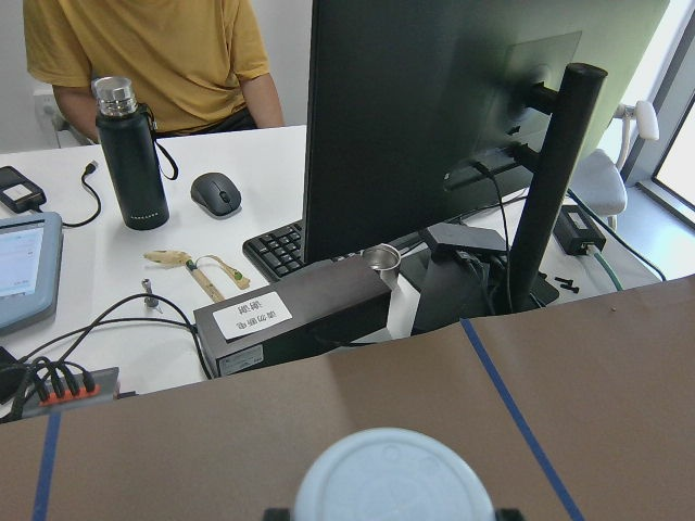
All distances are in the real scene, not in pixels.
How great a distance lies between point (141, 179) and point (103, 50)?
0.647 meters

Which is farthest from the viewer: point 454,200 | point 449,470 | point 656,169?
point 656,169

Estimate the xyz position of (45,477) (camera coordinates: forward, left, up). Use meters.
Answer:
(0.396, 0.241, -0.173)

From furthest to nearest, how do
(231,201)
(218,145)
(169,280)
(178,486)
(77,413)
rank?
(218,145) → (231,201) → (169,280) → (77,413) → (178,486)

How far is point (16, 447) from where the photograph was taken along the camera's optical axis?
0.412 meters

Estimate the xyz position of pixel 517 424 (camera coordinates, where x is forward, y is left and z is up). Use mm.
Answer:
(451, -151, -149)

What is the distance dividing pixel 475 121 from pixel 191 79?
976mm

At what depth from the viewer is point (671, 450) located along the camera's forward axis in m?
0.440

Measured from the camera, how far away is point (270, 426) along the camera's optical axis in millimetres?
439

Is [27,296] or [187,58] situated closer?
[27,296]

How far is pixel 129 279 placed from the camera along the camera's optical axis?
2.332 feet

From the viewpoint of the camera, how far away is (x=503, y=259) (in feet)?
2.393

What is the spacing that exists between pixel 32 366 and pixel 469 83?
50.9 cm

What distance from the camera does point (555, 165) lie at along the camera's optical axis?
539 mm

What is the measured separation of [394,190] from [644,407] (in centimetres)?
32.1

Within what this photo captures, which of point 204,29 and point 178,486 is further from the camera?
point 204,29

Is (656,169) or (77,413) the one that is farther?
(656,169)

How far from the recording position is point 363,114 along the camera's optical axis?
1.481ft

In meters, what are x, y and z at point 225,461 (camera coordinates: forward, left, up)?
(0.414, 0.102, -0.167)

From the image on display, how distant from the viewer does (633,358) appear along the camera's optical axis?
513 mm

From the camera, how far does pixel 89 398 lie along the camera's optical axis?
53.1 cm

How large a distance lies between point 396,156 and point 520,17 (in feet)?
0.571

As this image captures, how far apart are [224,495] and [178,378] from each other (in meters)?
0.230
